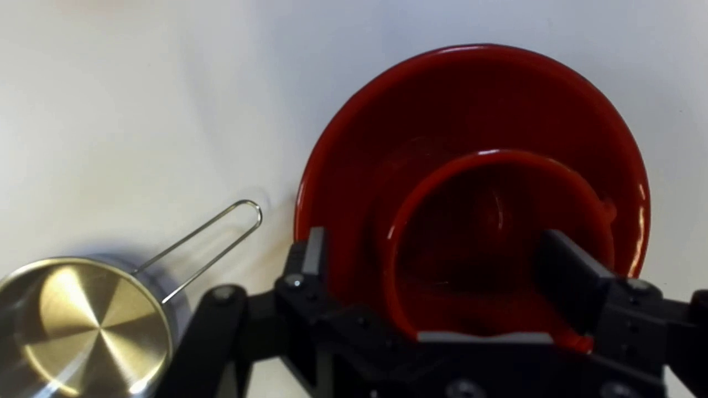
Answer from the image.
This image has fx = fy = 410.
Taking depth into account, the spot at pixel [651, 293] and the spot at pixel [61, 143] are 27.7 cm apart.
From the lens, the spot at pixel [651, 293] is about 11.5 cm away.
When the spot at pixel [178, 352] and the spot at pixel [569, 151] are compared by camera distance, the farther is the spot at pixel [569, 151].
